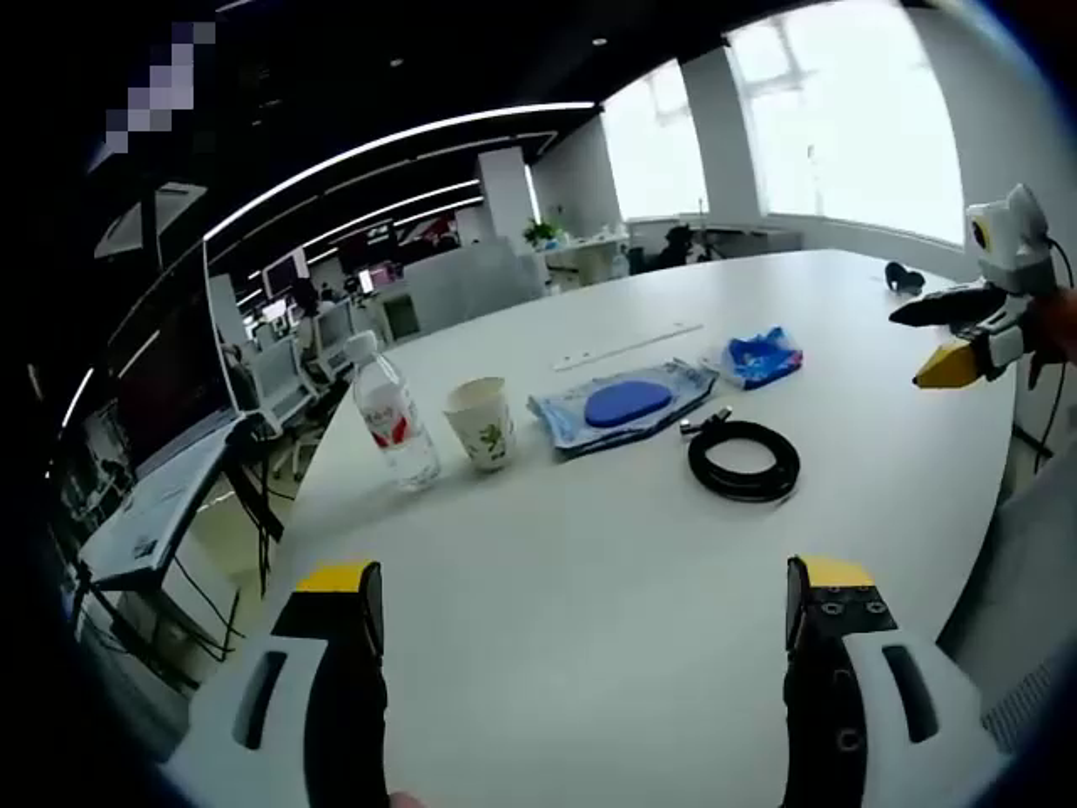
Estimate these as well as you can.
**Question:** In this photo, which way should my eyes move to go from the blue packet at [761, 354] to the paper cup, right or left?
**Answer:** left

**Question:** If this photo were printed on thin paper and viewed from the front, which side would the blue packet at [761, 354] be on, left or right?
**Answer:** right

